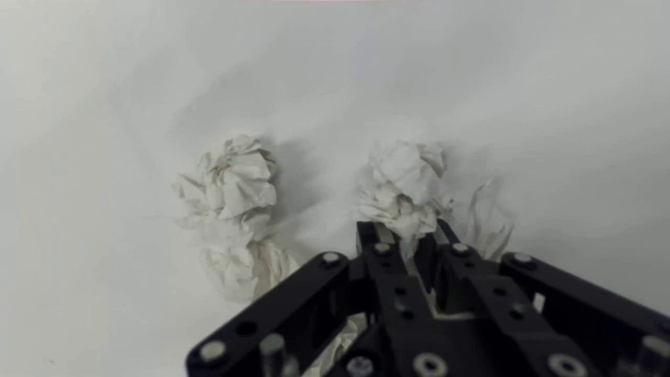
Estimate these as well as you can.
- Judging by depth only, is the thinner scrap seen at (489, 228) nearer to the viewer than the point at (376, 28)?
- no
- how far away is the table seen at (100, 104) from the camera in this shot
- approx. 16.0 cm
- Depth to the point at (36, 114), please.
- approx. 16.2 cm
